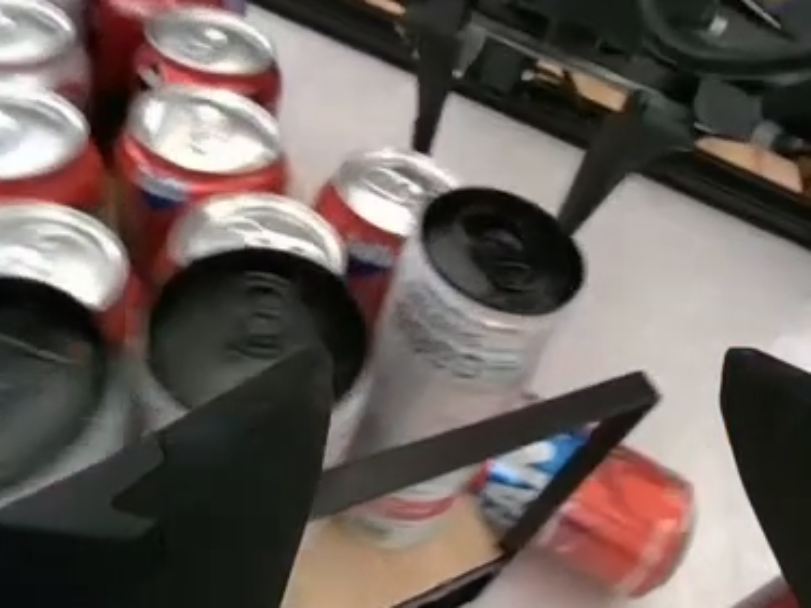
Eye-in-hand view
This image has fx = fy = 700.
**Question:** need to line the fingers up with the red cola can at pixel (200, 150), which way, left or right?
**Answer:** left

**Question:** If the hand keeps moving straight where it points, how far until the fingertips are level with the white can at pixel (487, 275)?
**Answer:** 94 millimetres

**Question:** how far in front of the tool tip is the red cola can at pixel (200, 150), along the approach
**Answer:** 154 millimetres

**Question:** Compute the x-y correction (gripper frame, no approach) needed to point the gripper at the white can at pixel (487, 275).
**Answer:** left: 2 millimetres, down: 21 millimetres

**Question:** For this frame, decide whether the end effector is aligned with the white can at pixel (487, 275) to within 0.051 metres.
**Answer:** yes

